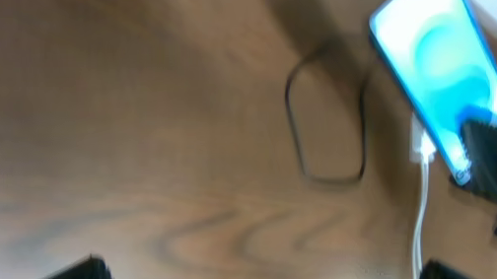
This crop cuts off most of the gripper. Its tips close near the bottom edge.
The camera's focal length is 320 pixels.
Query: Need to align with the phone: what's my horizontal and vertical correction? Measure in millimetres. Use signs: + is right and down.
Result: [+131, -50]
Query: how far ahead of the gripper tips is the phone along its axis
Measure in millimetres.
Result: 207
